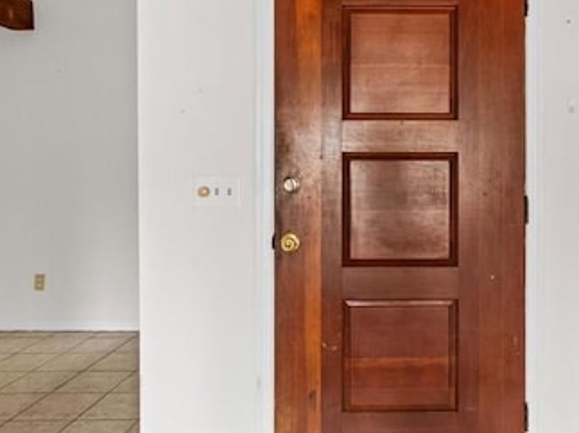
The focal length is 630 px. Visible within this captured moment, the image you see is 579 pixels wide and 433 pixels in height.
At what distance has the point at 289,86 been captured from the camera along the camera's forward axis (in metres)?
2.29

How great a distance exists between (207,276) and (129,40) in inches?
124

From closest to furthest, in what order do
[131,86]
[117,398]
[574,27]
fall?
[574,27] → [117,398] → [131,86]

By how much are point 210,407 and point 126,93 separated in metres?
3.21

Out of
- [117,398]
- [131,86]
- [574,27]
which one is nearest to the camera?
[574,27]

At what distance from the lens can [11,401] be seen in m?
3.67

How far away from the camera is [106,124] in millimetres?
5065

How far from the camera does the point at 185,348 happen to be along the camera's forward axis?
241 centimetres

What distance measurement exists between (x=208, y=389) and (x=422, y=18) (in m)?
1.55

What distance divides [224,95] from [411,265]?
916mm

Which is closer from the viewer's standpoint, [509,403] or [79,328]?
[509,403]

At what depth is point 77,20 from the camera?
5.02 meters

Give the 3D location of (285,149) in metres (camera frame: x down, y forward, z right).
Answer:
(-0.25, 2.32, -0.01)

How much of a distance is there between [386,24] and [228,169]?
78cm

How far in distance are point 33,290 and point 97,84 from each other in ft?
5.40

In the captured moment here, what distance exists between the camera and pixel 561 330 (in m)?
2.21

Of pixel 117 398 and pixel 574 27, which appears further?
pixel 117 398

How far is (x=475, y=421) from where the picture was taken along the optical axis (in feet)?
7.51

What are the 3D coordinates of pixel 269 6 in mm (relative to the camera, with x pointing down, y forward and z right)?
(-762, 2263, -69)

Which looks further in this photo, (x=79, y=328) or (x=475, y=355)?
(x=79, y=328)

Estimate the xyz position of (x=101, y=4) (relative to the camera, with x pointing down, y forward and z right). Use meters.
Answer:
(-1.63, 4.99, -1.41)

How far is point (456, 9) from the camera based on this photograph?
2.18 metres

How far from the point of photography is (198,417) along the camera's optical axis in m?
2.43
